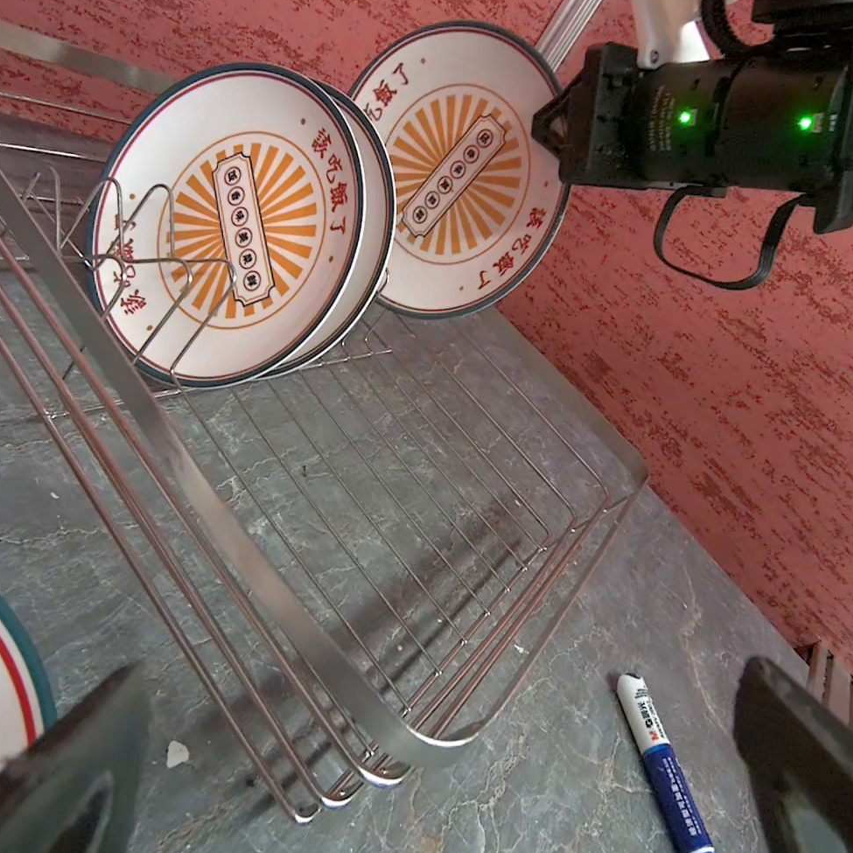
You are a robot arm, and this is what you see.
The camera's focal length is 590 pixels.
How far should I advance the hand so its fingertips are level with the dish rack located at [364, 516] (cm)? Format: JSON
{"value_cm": 24.1}
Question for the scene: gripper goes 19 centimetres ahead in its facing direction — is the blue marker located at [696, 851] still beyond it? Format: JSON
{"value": false}
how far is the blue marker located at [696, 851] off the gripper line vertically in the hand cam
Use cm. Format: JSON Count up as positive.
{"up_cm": -29.2}
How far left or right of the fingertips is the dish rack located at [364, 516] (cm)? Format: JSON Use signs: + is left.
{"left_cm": 4.7}
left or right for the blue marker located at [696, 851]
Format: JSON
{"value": "right"}
